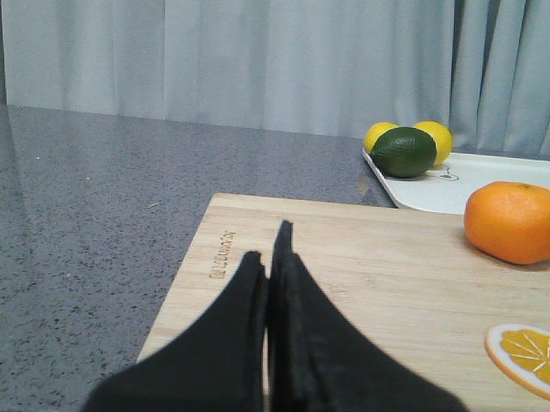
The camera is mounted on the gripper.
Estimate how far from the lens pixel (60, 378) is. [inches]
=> Around 8.1 in.
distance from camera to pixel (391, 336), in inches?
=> 9.2 in or so.
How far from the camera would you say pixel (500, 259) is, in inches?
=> 13.2 in from the camera.
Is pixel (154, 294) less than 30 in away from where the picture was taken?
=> Yes
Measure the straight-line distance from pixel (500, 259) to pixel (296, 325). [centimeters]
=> It comes to 30.9 cm.
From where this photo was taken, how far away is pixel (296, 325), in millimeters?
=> That's 82 mm.
